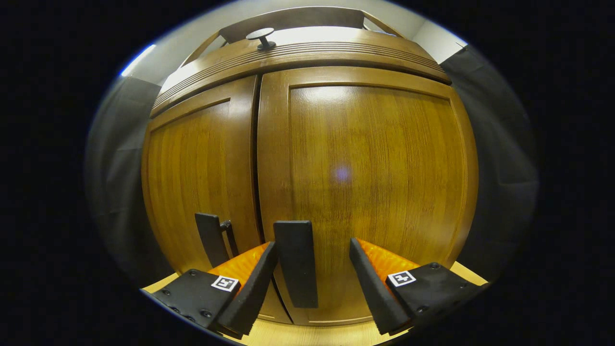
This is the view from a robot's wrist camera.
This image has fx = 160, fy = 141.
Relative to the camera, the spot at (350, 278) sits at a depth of 0.133 meters.
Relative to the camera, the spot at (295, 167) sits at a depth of 0.133 meters.
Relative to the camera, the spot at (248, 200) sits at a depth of 0.137 meters.
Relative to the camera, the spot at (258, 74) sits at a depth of 0.135 meters.
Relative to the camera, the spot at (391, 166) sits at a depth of 0.125 meters.
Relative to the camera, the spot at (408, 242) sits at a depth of 0.126 meters.
